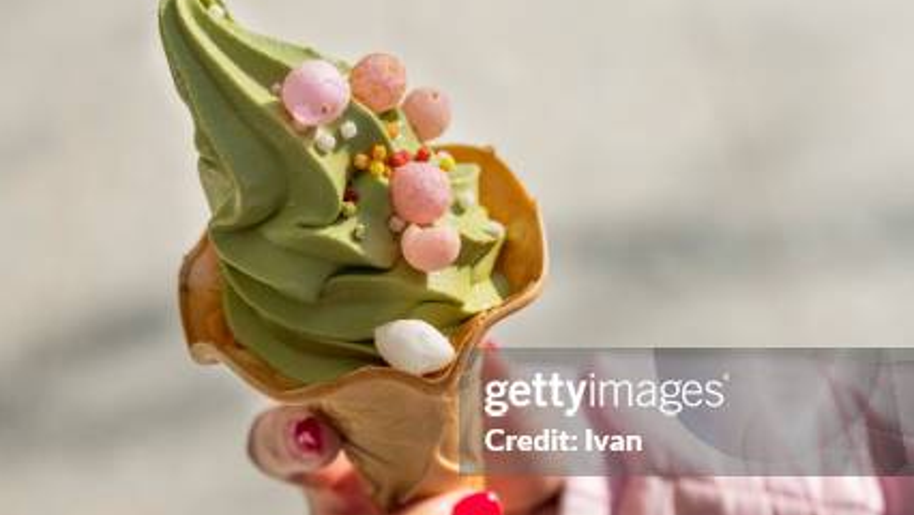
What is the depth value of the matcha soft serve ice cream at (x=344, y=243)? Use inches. 17.9
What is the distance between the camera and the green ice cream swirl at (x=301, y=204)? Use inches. 18.0
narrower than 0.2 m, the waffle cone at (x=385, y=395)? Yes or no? Yes.
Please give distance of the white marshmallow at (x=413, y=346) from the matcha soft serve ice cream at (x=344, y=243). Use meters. 0.027
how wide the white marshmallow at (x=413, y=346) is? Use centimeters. 1.1
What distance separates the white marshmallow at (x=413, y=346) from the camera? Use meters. 0.451
